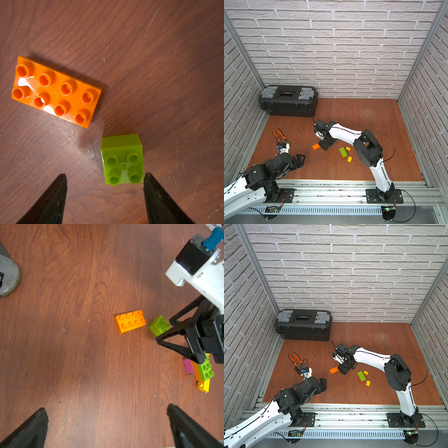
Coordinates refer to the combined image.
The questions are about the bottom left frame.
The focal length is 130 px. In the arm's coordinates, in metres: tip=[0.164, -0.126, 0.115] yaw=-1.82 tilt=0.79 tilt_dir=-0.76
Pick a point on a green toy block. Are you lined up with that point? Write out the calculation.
Green toy block: at (205, 368)
Going straight down, the gripper lands at: (77, 388)
Error right in the image ≈ 0.284 m
Error up in the image ≈ 0.025 m
Image right, in the arm's axes = (cos(yaw), sin(yaw)) = (cos(-1.82), sin(-1.82)) = (-0.247, -0.969)
Image up, in the arm's axes = (-sin(yaw), cos(yaw)) = (0.969, -0.247)
Move = error right * image right + error up * image up = 0.284 * (-0.247, -0.969) + 0.025 * (0.969, -0.247) = (-0.046, -0.281) m
Target = tip + move = (0.164, -0.126) + (-0.046, -0.281) = (0.118, -0.407) m
Length of the move = sqrt((-0.046)^2 + (-0.281)^2) = 0.285 m
Lined up (within 0.02 m)? 0.285 >= 0.02, so no
